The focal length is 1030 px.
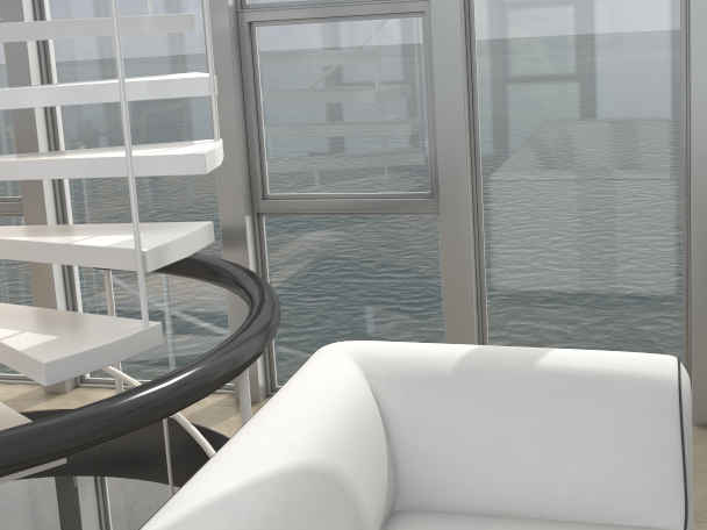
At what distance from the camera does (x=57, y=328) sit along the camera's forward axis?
2.72 m

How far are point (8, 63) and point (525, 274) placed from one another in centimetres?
230

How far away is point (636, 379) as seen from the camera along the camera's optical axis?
2418 mm

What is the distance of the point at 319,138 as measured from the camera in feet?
13.5

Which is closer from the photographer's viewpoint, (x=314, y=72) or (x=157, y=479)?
(x=314, y=72)

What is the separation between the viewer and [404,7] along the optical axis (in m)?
3.84

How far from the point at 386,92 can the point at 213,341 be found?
1.33 meters

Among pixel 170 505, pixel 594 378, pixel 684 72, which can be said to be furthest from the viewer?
pixel 684 72

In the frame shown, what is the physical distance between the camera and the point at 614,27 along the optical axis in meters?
3.68

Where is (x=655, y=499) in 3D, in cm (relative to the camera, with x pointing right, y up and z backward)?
(69, -53, -238)

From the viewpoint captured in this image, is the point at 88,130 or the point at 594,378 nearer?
the point at 594,378

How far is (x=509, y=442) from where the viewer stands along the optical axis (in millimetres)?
2471

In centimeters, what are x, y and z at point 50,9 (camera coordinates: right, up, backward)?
(-128, 108, -430)

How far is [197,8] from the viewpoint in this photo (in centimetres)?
412

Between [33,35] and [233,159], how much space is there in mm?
1078

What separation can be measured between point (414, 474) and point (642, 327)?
1.69 meters

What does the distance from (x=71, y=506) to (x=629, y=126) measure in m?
2.95

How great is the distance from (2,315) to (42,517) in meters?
2.46

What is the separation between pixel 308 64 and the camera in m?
4.04

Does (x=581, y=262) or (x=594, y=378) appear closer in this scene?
(x=594, y=378)

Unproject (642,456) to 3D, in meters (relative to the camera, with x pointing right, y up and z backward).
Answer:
(0.66, -0.44, -2.39)

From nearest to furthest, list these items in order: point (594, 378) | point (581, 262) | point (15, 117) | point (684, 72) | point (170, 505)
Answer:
point (170, 505) → point (594, 378) → point (684, 72) → point (581, 262) → point (15, 117)

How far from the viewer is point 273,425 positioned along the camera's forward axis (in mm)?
2208
